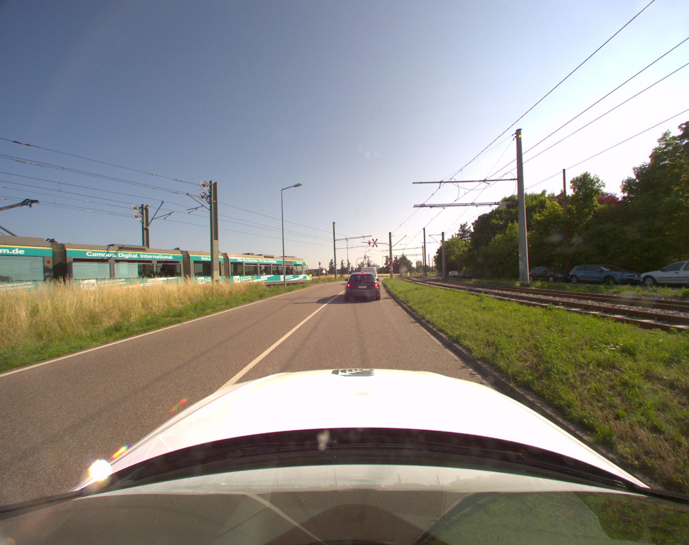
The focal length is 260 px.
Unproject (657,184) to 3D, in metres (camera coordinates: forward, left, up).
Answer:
(21.11, -25.22, 7.00)

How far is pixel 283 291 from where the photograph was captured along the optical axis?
19.2m

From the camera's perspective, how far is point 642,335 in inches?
140

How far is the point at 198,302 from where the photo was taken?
1153 centimetres

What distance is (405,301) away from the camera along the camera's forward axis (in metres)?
11.3

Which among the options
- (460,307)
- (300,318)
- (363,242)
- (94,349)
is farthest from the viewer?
(363,242)

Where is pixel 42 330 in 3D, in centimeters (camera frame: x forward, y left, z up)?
(630, 751, -144)

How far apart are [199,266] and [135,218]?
6.16 meters

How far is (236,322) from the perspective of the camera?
26.3 feet

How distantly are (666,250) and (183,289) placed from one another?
29.8 m

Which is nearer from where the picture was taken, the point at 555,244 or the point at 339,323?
the point at 339,323

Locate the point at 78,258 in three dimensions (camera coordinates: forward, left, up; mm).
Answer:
(14674, 15409, 715)

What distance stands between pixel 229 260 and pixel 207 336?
18.5 meters

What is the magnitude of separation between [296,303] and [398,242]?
3054 centimetres

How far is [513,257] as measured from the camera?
3104 centimetres

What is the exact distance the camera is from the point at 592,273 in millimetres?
18491

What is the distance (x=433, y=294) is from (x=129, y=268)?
18.7 meters

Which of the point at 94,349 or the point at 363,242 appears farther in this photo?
the point at 363,242

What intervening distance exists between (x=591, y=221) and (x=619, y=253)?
373cm

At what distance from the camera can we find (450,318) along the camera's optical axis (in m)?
6.67

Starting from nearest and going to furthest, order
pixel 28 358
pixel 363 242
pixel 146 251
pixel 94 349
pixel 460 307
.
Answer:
pixel 28 358
pixel 94 349
pixel 460 307
pixel 146 251
pixel 363 242

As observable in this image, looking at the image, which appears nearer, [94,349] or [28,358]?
[28,358]

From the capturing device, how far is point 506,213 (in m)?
40.0
